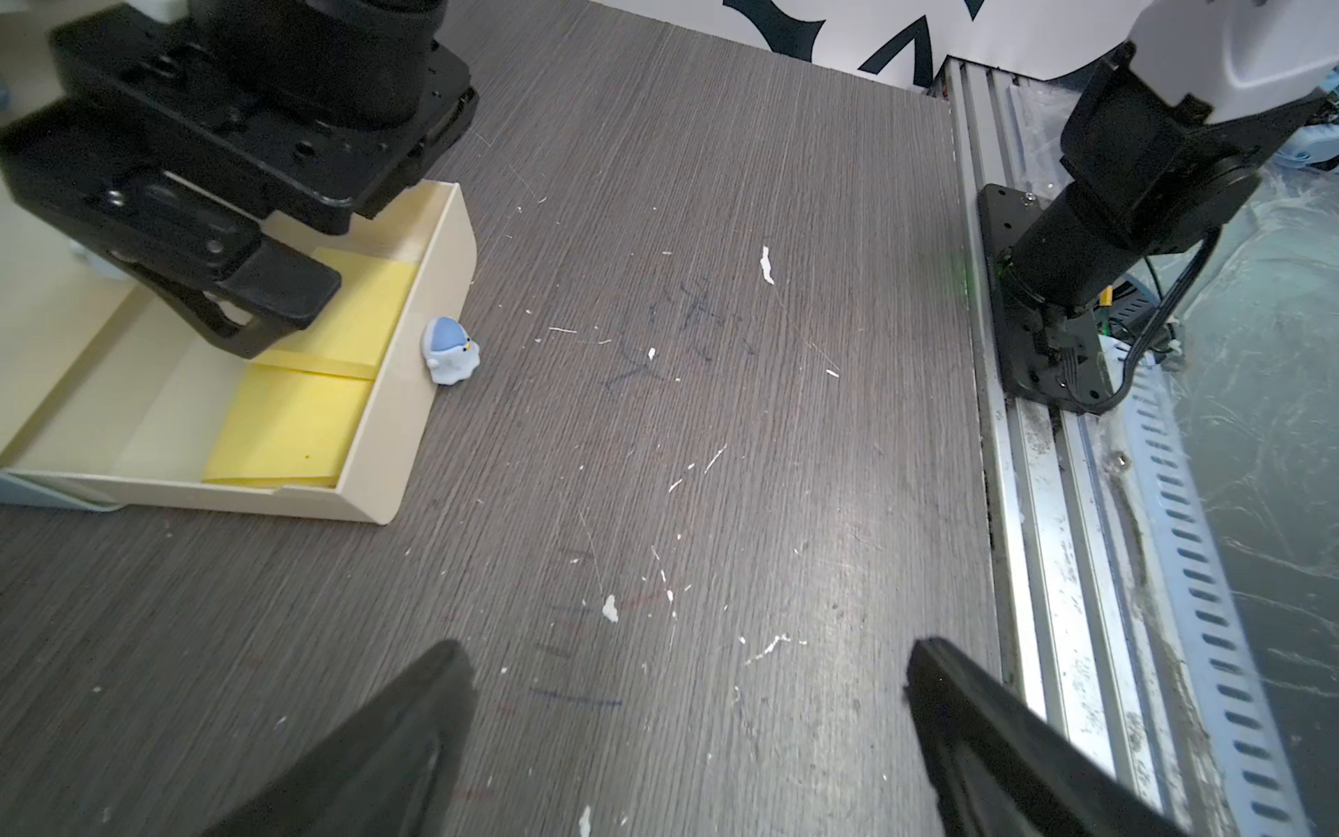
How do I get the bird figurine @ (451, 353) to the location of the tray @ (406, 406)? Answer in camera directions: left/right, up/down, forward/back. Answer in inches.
Left: 0.6in, down: 1.0in, back: 0.5in.

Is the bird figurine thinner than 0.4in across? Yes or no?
No.

